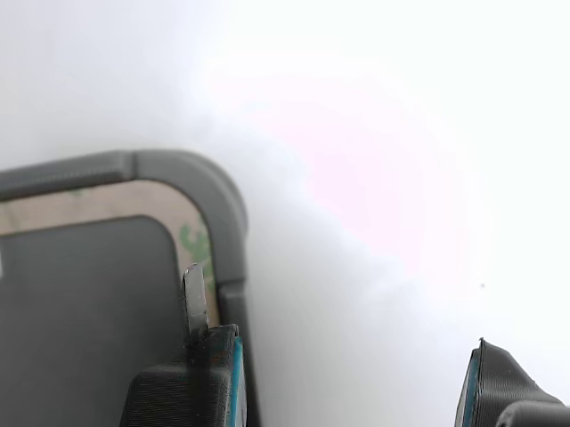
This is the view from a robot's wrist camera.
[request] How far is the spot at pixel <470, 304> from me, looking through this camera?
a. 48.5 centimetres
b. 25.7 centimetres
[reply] b
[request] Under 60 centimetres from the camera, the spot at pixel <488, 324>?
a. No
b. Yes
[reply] b
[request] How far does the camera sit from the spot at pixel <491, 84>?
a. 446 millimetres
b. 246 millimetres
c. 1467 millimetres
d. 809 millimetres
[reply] b
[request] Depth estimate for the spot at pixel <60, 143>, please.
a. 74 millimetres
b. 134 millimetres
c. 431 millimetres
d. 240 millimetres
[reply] d
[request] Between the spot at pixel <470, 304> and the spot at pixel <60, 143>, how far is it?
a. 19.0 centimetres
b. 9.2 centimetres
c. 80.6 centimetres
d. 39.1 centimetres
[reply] a
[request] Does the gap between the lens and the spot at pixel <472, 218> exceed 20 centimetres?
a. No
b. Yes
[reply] b
